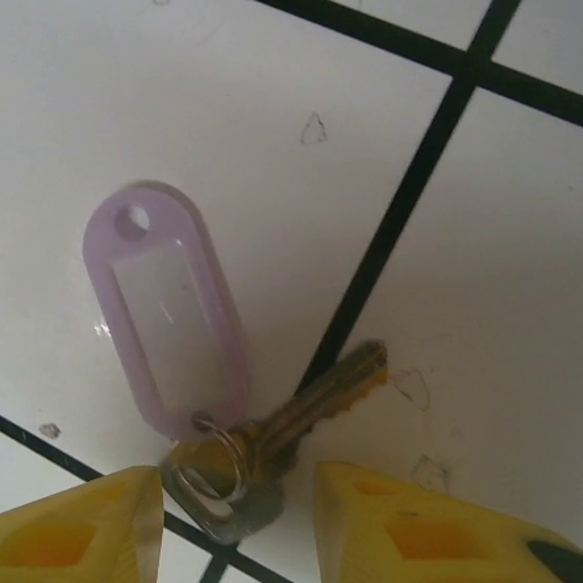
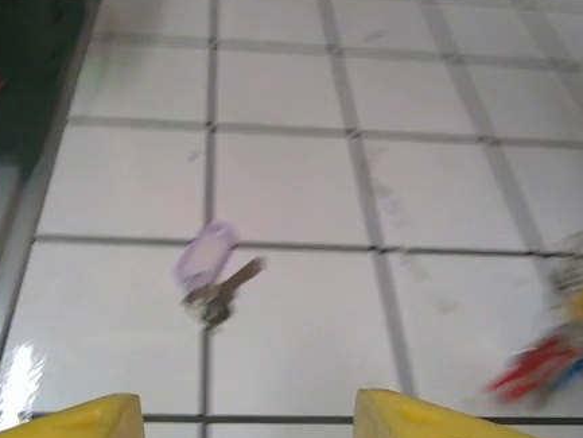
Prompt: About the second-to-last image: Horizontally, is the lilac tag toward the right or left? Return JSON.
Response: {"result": "left"}

